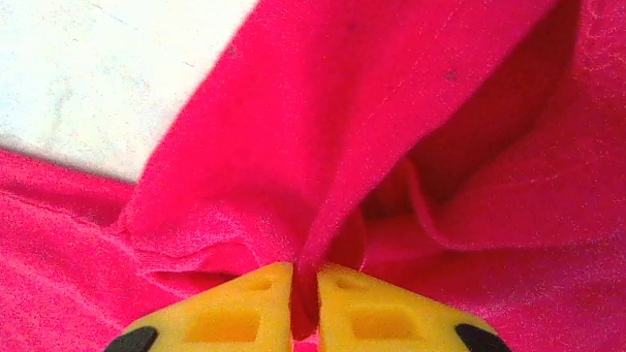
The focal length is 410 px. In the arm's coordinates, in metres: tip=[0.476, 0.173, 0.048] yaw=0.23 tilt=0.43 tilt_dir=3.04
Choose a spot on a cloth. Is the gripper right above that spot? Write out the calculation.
Cloth: at (411, 119)
Going straight down, the gripper lands at: (323, 253)
Gap right in the picture ≈ 0.017 m
Gap up in the picture ≈ 0.033 m
Picture right, in the arm's axes = (cos(yaw), sin(yaw)) = (cos(0.23), sin(0.23)) = (0.974, 0.228)
Picture up, in the arm's axes = (-sin(yaw), cos(yaw)) = (-0.228, 0.974)
Move = gap right × picture right + gap up × picture up = 0.017 × (0.974, 0.228) + 0.033 × (-0.228, 0.974) = (0.009, 0.036) m
Target = tip + move = (0.476, 0.173) + (0.009, 0.036) = (0.485, 0.209) m
Length of the move = √(0.009² + 0.036²) = 0.037 m
Lined up (within 0.02 m)? 0.037 ≥ 0.02, so no
